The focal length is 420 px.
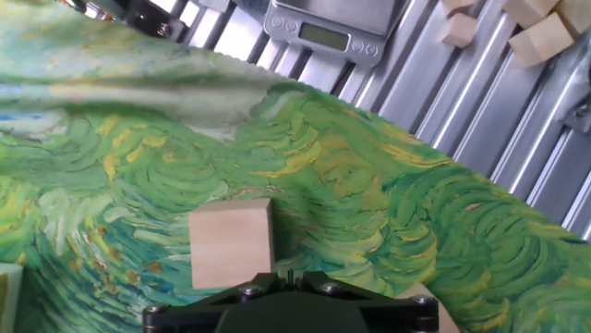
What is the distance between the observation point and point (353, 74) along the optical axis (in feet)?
1.243

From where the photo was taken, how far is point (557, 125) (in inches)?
15.10

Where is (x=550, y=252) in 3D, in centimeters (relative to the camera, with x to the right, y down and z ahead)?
(22.9, 8.1, 38.1)

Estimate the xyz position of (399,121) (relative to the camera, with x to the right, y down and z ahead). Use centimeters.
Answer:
(9.2, -3.7, 38.0)

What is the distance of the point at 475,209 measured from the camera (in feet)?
1.247

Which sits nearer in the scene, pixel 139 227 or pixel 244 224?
pixel 244 224

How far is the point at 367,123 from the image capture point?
377 millimetres

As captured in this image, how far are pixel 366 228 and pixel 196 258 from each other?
0.152 meters

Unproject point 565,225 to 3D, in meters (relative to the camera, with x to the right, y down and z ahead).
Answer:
(0.245, 0.058, 0.384)

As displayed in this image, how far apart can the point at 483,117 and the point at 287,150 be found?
18.1 cm

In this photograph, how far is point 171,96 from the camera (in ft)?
1.214

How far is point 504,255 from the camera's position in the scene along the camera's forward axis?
1.247 feet

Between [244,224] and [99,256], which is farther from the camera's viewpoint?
[99,256]

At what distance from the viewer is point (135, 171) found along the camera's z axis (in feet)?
1.231

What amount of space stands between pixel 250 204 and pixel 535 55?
10.82 inches

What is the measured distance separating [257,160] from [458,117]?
0.615 feet

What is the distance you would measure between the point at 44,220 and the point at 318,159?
0.251 meters

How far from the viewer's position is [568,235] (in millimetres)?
381

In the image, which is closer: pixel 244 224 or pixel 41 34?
pixel 244 224

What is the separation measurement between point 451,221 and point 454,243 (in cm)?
2.0

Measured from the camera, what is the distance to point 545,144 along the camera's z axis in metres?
0.384
